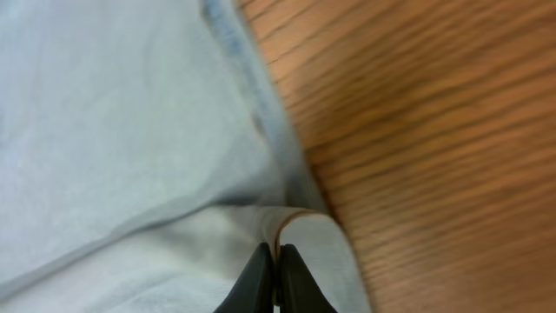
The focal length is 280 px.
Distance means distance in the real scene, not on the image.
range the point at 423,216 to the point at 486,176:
0.037 metres
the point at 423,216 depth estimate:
0.155 metres
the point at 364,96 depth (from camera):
0.144 metres
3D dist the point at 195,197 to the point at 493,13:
0.177 metres
